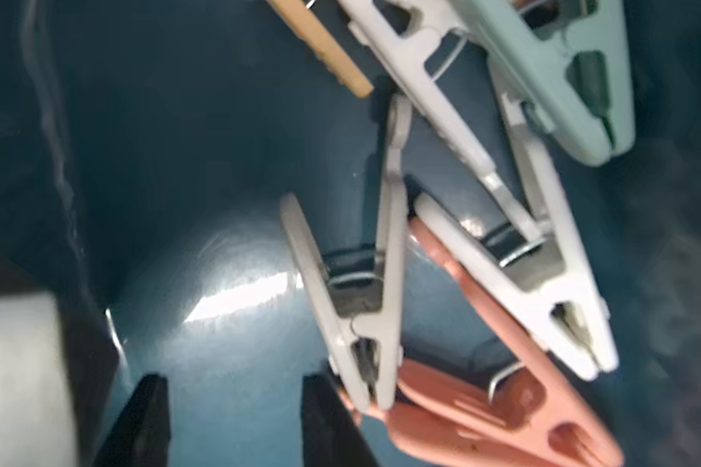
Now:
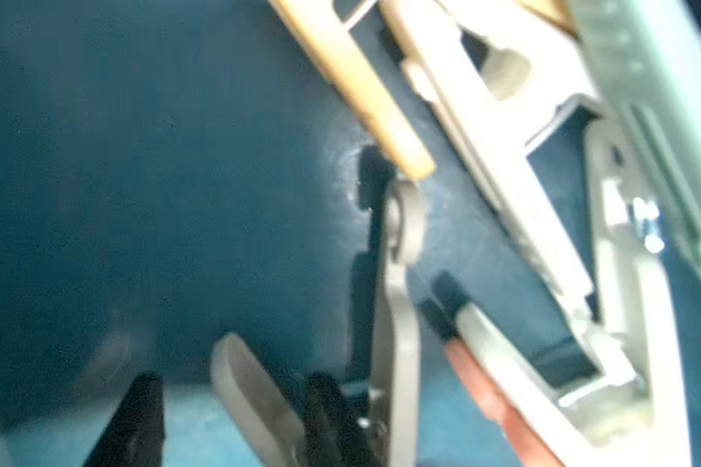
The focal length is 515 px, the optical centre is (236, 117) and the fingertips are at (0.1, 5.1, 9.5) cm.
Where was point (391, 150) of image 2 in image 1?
[342, 78]
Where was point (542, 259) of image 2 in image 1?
[456, 145]
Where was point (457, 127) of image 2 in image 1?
[385, 60]
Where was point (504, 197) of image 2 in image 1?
[424, 105]
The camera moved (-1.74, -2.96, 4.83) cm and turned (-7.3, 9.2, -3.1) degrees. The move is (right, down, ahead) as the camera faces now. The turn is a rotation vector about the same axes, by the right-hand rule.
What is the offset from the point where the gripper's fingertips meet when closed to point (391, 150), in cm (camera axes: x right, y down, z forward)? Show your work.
In image 1: (342, 78)
Lens distortion: small
Without the rotation = (342, 78) rotated by (7.3, -9.2, 3.1) degrees = (263, 16)
Shift in y = 16 - 150 = -134 px
Pixels from centre = 16 - 117 = -101 px
Depth = (focal length × move down - pixels from centre × move ahead) / shift = (515 × (-2.96) - (-101) × 4.83) / (-134) = (-1524.4 - (-487.83)) / (-134) = -1036.57 / (-134) = 7.7 cm
Right of the camera = (x - centre x) × depth / focal length = (391 - 236) × 7.7 / 515 = 2.3 cm
Down from the camera = (y - centre y) × depth / focal length = (150 - 117) × 7.7 / 515 = 0.5 cm
From the fingertips = (right, down, depth) - fingertips = (2.3, 0.5, 7.7) - (0.1, 5.1, 9.5) = (2.2, -4.6, -1.8) cm
Between the fingers? no
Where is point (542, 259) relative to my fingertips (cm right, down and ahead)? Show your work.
In image 1: (456, 145)
Lens distortion: small
Without the rotation = (456, 145) rotated by (7.3, -9.2, 3.1) degrees = (364, 89)
Shift in x = 364 - 542 = -178 px
Pixels from centre = 364 - 236 = 128 px
Depth = (focal length × move right - pixels from centre × move ahead) / shift = (515 × (-1.74) - 128 × 4.83) / (-178) = (-896.1 - 618.24) / (-178) = -1514.34 / (-178) = 8.5 cm
Right of the camera ≈ 5.1 cm
Down from the camera ≈ 2.2 cm
From the fingertips = (right, down, depth) - fingertips = (5.1, 2.2, 8.5) - (0.1, 5.1, 9.5) = (5.0, -2.9, -1.0) cm
Between the fingers? no
